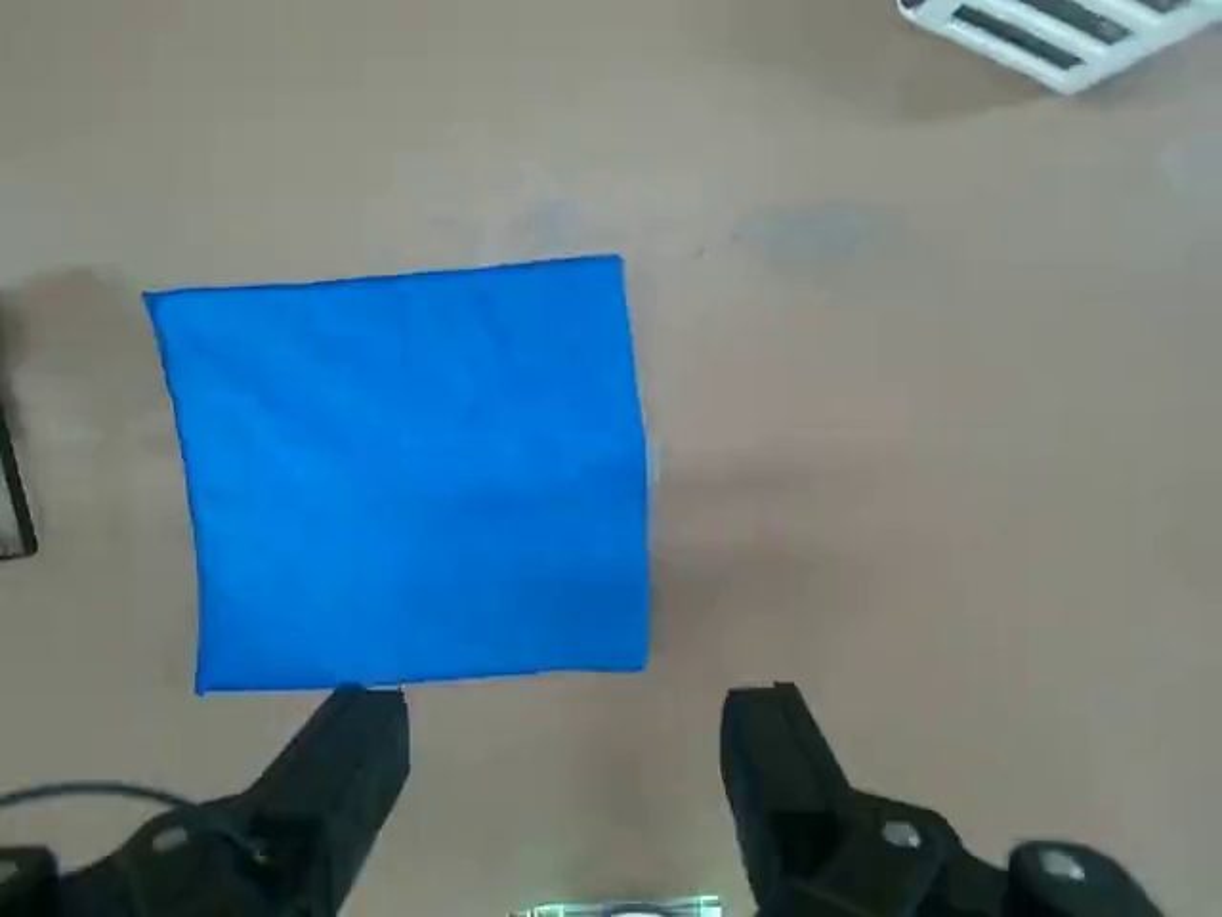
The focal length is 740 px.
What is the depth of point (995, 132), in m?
0.58
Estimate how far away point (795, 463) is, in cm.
62.2
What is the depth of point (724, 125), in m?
0.57
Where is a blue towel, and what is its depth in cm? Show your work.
Position in the image: (413, 447)
Edge pixels: (190, 497), (643, 461)
Span in the image = √((643 - 190)² + (497 - 461)²) = 454 px
Actual span ≈ 38.1 cm
Distance from the camera = focal length · actual span / span in the image = 740 · 38.1 / 454 = 62.1 cm
